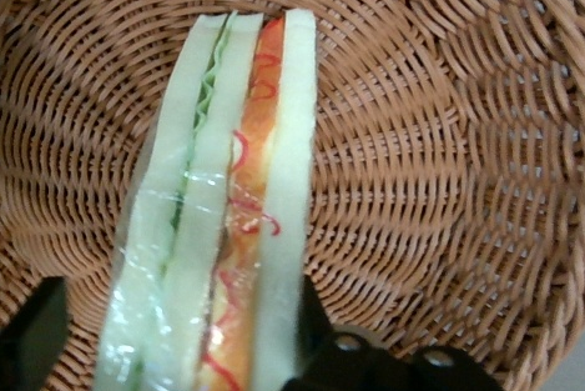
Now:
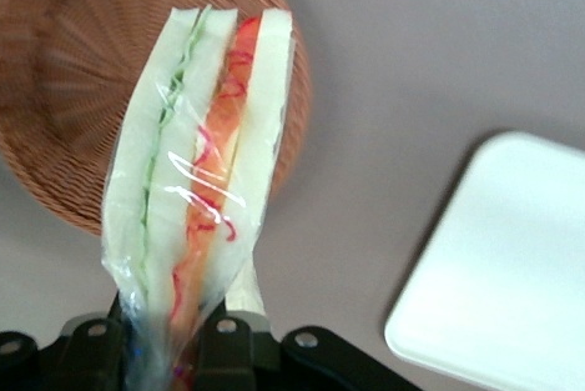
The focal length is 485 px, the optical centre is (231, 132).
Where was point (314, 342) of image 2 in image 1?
on the gripper
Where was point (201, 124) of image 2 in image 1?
moved
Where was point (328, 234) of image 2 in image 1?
out of view
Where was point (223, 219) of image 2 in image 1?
moved
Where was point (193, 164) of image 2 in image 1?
moved
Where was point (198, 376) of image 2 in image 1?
on the gripper
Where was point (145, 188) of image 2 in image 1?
moved
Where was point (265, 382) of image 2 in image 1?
on the gripper
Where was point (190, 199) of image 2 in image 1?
moved
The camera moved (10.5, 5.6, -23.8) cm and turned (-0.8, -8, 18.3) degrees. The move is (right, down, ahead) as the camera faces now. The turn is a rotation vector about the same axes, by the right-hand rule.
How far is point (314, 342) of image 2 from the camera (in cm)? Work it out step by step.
Match in image 1: it moves with the camera, so can't triangulate
Depth: about 10.8 cm
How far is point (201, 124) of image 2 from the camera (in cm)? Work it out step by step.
Match in image 1: it moved, so can't triangulate
Depth: about 14.4 cm
